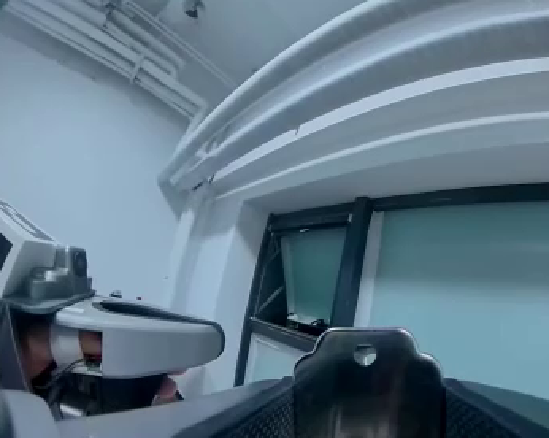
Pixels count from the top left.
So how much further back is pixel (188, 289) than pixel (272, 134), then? 0.94 m
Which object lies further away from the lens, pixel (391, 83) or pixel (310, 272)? pixel (310, 272)
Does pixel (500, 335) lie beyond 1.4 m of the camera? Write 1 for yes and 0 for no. 0
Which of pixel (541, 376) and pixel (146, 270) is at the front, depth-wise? pixel (541, 376)
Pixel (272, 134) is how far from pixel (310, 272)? 0.99 m
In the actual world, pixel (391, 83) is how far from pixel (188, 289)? 2.31 m
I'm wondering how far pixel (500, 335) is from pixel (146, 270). 2.84 m
